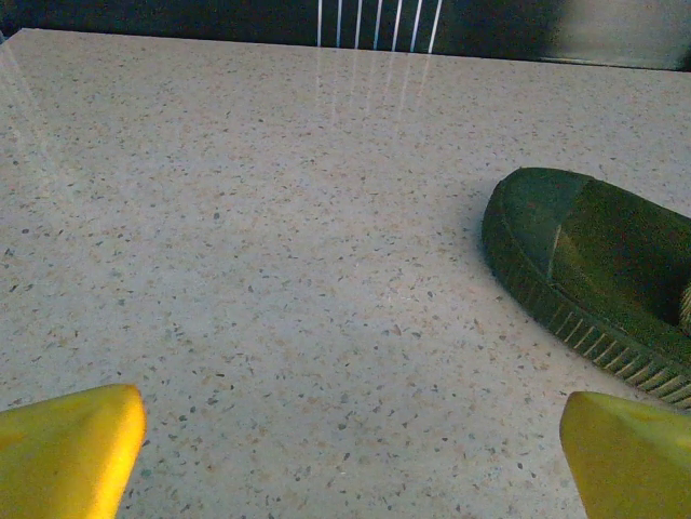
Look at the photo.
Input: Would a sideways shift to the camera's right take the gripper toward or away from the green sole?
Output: toward
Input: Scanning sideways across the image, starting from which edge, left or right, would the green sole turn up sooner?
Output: right
